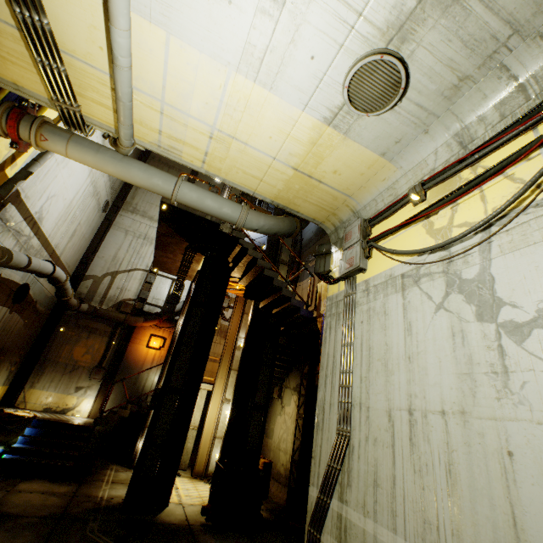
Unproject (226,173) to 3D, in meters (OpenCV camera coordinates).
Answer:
(-0.92, -2.03, 5.62)

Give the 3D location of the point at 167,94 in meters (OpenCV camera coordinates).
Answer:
(-1.66, -2.83, 4.34)

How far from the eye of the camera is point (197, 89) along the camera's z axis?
4.19 m

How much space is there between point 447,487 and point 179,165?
21505mm

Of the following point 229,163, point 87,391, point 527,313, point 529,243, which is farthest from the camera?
point 87,391

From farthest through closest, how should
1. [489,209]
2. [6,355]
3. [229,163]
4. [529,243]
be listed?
[6,355] > [229,163] > [489,209] > [529,243]

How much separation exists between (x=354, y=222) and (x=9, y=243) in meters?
10.4

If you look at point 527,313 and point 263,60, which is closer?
point 527,313

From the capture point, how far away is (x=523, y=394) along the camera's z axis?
7.79 feet

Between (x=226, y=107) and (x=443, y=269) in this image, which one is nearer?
(x=443, y=269)

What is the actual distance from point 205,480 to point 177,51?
13903 mm

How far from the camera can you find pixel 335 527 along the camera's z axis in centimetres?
370

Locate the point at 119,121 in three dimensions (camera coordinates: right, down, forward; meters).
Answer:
(-2.60, -2.56, 4.64)

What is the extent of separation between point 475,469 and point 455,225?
2.71 meters

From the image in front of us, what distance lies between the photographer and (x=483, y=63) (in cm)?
330

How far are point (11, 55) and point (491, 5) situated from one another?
6.53m

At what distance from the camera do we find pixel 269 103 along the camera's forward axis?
13.8 ft

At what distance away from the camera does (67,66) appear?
4223 mm

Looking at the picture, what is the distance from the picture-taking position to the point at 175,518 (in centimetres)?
731

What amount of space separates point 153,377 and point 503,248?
1565cm

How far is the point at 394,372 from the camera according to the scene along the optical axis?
3660mm

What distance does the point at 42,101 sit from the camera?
486 cm

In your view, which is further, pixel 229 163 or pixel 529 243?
pixel 229 163
